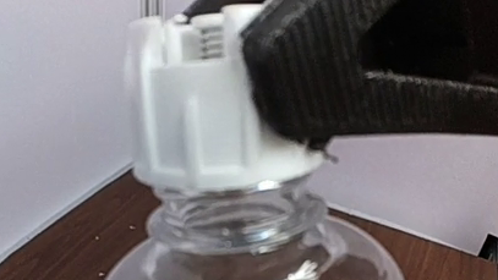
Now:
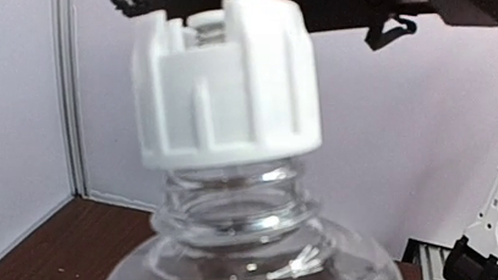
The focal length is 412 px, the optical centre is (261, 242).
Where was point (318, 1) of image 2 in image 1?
moved
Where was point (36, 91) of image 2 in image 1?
[119, 45]
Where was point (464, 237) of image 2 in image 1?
out of view
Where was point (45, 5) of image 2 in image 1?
out of view
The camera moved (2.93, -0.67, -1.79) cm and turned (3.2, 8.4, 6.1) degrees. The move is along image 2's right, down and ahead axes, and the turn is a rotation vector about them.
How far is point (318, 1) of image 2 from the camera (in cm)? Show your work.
Match in image 1: it moved, so can't triangulate
Depth by eye: about 13.5 cm
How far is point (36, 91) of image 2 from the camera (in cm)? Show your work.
Match in image 1: (119, 45)
Lens distortion: too large to triangulate
Depth by eye: about 66.3 cm
